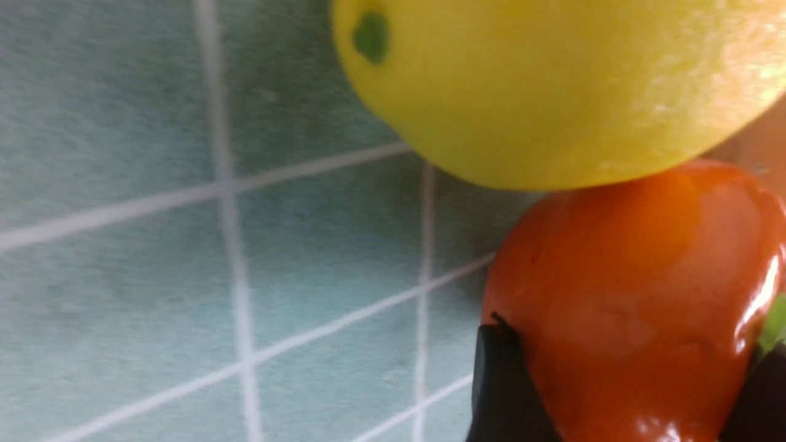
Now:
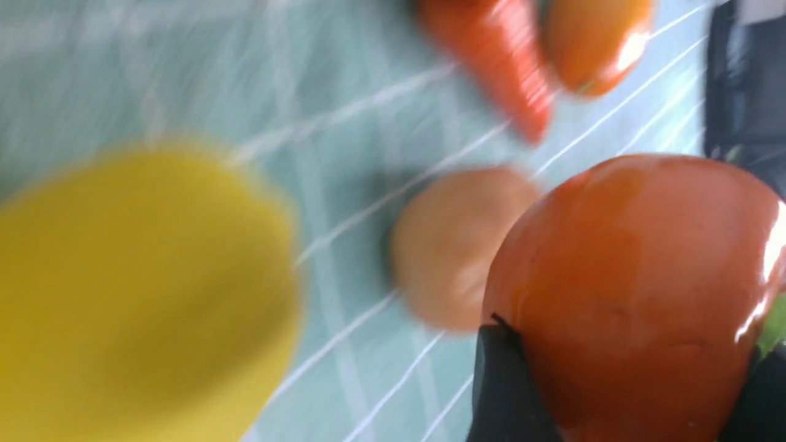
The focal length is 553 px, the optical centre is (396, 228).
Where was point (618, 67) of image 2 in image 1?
out of view
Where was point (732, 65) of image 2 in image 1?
out of view
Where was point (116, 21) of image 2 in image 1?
out of view
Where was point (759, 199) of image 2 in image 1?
moved
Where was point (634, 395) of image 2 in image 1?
moved
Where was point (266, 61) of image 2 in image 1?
out of view
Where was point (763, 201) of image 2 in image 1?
moved
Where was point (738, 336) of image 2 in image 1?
moved
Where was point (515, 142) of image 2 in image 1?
out of view
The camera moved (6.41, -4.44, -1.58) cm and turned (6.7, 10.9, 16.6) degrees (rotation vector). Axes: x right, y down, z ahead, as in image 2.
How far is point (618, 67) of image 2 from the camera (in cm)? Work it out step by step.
In image 1: out of view, so can't triangulate
Depth by eye ≈ 31.4 cm
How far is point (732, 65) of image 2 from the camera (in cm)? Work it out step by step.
In image 1: out of view, so can't triangulate
Depth by eye ≈ 79.2 cm
